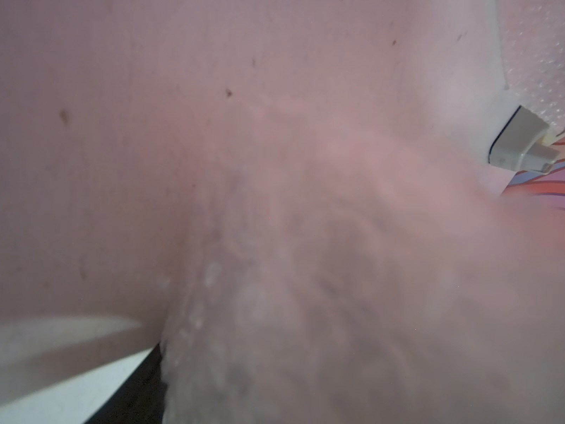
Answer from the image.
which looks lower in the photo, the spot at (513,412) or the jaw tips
the spot at (513,412)
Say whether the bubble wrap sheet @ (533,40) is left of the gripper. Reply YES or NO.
NO
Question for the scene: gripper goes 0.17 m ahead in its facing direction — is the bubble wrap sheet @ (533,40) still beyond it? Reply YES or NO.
NO
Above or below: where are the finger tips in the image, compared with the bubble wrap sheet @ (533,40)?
below
